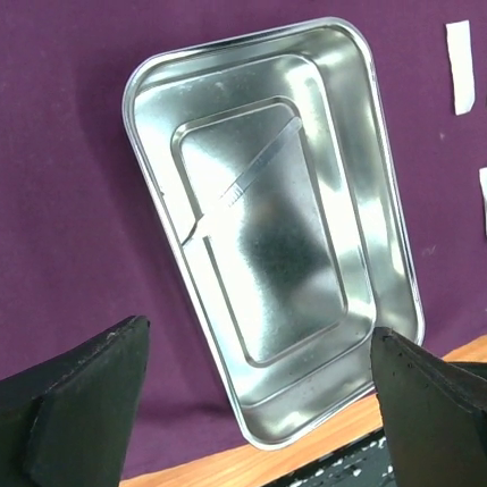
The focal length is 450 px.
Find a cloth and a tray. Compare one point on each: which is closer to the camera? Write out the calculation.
Cloth: pixel (30, 243), depth ≈ 23.8 cm
Tray: pixel (257, 131), depth ≈ 29.0 cm
Depths: 23.8 < 29.0
Answer: cloth
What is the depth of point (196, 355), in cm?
29.4
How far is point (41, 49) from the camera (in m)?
0.23
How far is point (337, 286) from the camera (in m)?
0.34
